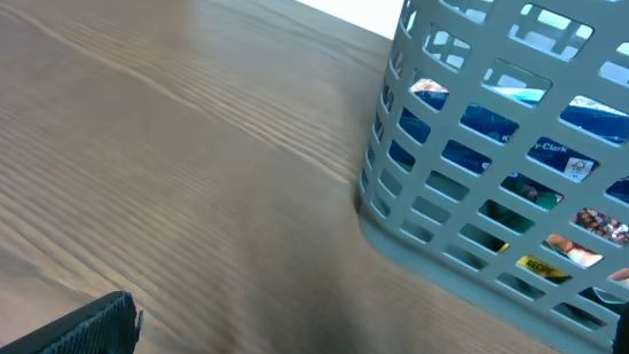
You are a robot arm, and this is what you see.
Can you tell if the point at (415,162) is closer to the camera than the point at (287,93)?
Yes
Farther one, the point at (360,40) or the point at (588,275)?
The point at (360,40)
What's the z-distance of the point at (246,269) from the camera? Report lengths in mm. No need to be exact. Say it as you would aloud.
Two hundred fifty-one millimetres
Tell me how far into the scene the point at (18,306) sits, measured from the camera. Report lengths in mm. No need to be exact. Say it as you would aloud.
Two hundred four millimetres
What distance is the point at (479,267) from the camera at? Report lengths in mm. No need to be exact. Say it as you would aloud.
Two hundred fifty-five millimetres
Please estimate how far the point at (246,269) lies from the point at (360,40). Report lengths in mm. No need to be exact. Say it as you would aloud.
Four hundred twenty-three millimetres
